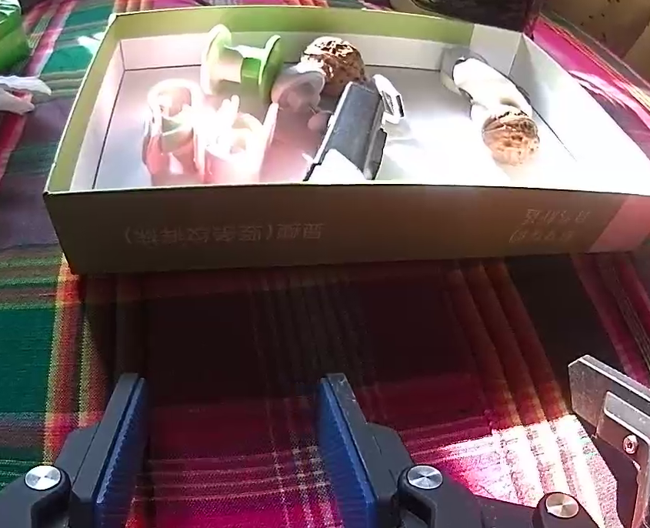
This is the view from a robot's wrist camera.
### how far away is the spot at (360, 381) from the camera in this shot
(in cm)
13.5 centimeters

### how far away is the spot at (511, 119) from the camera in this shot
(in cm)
20.1 centimeters

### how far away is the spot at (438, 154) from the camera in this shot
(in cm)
21.0 centimeters

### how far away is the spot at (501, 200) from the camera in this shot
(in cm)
14.6 centimeters

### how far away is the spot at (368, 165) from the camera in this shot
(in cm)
16.4 centimeters

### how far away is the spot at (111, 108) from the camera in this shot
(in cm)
19.6 centimeters

